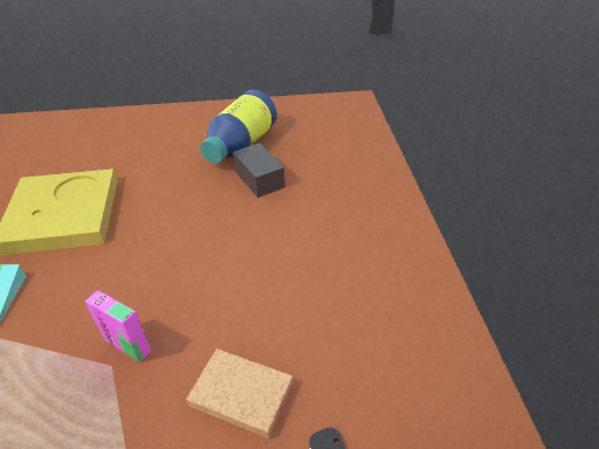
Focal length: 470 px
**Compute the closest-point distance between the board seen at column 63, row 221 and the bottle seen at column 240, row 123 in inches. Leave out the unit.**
4.1

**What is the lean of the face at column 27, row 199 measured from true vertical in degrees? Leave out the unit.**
90

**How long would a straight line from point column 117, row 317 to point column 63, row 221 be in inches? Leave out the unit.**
7.4

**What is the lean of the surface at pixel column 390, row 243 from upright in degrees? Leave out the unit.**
90

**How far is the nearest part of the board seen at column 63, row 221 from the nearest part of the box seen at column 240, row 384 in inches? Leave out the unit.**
7.4

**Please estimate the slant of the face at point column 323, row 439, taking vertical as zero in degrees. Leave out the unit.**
90

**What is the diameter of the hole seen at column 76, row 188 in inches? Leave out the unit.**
1.9

